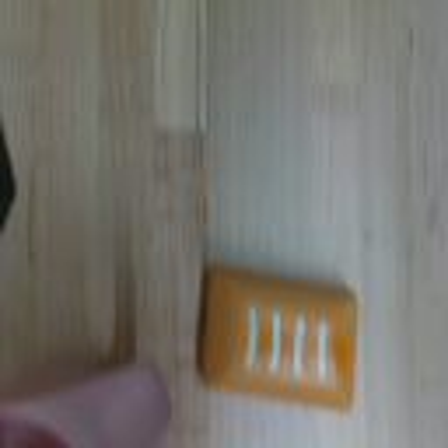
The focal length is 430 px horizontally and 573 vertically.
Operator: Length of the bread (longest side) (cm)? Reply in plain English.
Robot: 9.0 centimetres.
